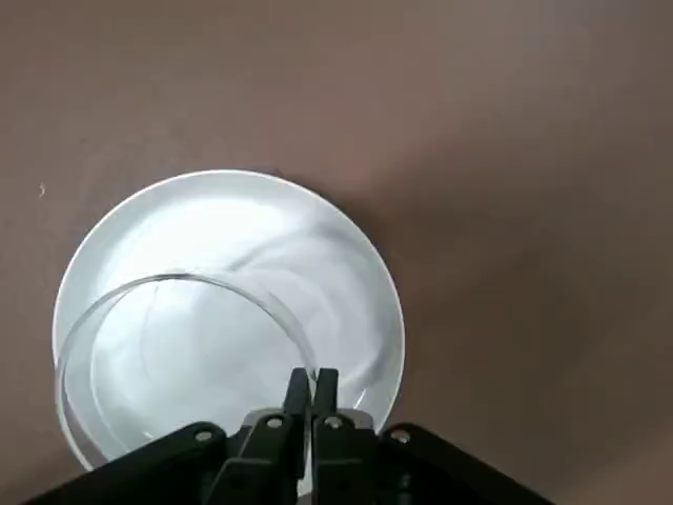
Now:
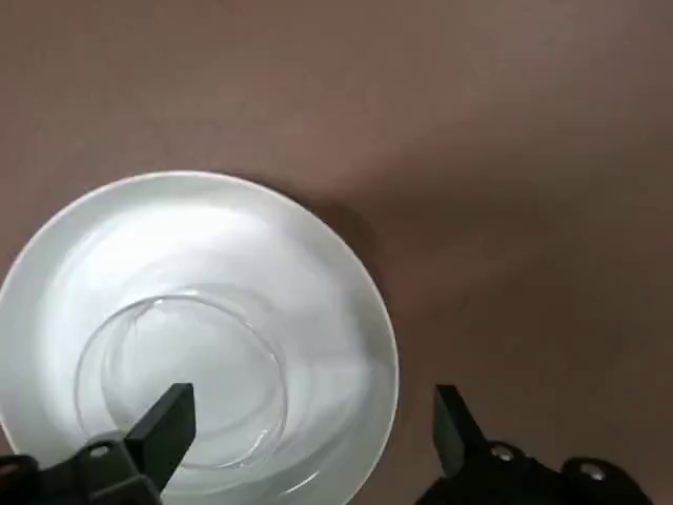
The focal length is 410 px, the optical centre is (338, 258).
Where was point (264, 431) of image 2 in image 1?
hidden
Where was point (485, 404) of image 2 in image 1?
[477, 347]
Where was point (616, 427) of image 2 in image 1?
[588, 355]
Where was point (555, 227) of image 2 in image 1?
[517, 192]
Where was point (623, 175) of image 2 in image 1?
[566, 144]
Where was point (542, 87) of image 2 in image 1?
[492, 80]
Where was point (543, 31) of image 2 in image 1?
[487, 35]
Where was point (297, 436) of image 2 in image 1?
hidden
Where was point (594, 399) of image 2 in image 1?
[567, 333]
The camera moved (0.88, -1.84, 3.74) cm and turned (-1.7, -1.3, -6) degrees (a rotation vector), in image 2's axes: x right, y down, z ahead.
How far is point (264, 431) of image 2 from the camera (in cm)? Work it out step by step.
Same point in image 1: hidden, so can't triangulate
Depth ≈ 20.0 cm
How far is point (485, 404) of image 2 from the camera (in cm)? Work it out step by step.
Same point in image 1: (477, 347)
Lens distortion: small
Corrected for the turn = (477, 347) rotated by (1.7, 1.3, 6) degrees = (477, 349)
Shift in y = 349 - 404 = -55 px
Pixels from centre = 349 - 258 = 91 px
Depth = (focal length · move down - pixels from centre · move ahead) / shift = (410 · (-1.84) - 91 · 3.74) / (-55) = (-754.4 - 340.34) / (-55) = -1094.74 / (-55) = 19.9 cm
